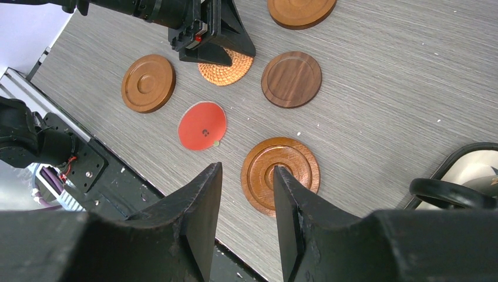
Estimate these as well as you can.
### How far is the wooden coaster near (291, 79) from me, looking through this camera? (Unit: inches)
14.8 inches from the camera.

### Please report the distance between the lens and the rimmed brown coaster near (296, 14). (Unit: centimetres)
The rimmed brown coaster near (296, 14) sits about 39.3 centimetres away.

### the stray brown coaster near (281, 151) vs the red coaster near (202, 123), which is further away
The red coaster, I'd say.

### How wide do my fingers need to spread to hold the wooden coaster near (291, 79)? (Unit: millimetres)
88 millimetres or so.

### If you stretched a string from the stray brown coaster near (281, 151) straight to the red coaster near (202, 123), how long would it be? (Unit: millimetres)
Looks like 138 millimetres.

